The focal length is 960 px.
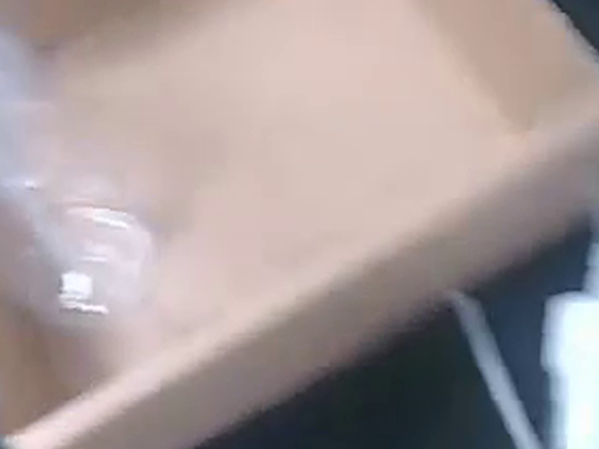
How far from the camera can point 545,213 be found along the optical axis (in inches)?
9.55

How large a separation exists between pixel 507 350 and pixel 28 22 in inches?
7.12

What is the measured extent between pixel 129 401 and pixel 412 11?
158 mm

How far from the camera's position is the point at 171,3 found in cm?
32.0

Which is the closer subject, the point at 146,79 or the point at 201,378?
the point at 201,378

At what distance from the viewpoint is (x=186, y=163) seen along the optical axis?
0.294 m

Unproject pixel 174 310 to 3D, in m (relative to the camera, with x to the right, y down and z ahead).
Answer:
(-0.036, 0.024, 0.270)

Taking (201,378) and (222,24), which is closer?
(201,378)

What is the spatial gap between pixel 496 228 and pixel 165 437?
9.5 centimetres

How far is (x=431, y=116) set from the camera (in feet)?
0.934

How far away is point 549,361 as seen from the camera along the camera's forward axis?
24.5cm

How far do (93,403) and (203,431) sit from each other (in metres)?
0.046

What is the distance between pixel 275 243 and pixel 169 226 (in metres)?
0.033

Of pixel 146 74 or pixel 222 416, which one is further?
pixel 146 74

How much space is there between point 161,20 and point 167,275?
91 millimetres

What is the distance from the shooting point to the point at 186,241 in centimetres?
28.1

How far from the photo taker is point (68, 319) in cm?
27.4

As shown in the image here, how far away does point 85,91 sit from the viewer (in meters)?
0.312

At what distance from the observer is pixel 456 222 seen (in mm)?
222

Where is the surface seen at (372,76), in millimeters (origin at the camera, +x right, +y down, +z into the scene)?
(21, -44, 294)

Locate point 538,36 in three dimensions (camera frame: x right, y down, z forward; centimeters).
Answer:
(5.8, -4.5, 24.4)
